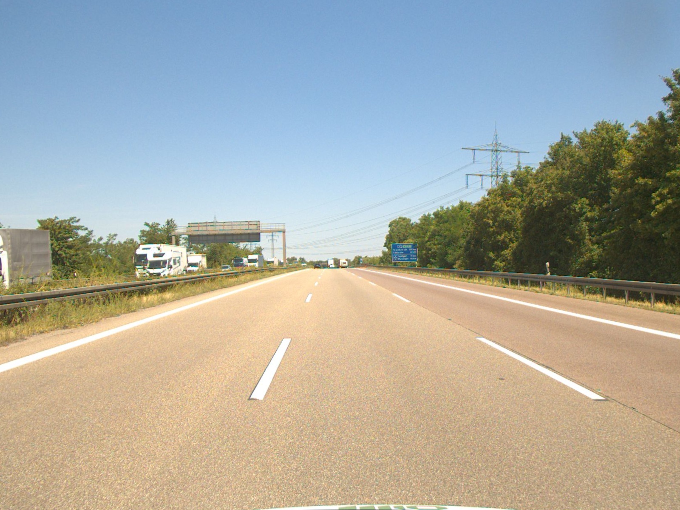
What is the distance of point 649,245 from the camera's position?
28.3m

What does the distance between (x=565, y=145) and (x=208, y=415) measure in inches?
1615

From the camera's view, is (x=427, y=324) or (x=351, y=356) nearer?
(x=351, y=356)

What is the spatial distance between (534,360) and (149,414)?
5.87 metres

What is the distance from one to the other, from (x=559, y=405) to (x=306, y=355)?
15.8 ft

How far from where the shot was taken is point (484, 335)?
13.7 meters

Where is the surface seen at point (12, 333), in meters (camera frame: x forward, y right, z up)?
(14.06, -6.61, -1.51)

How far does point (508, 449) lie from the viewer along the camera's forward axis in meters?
5.51

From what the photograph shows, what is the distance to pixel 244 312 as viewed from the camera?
20.8 meters

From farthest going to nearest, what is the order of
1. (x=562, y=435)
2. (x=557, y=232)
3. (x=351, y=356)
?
(x=557, y=232)
(x=351, y=356)
(x=562, y=435)

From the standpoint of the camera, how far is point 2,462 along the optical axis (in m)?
5.34

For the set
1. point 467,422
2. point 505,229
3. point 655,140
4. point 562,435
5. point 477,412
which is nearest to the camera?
point 562,435

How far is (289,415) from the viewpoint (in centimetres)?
678

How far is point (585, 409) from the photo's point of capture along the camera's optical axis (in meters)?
7.01

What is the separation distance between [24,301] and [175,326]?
12.0 ft

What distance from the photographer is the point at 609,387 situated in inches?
318

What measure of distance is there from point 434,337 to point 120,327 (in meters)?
7.32

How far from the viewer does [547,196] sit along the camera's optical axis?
39.1 metres

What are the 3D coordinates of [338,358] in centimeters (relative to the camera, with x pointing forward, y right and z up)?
(1072, -1, -154)

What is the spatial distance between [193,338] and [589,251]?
94.8 ft

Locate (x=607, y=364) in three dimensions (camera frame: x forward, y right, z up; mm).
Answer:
(9834, 3859, -1509)

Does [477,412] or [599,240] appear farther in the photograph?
[599,240]
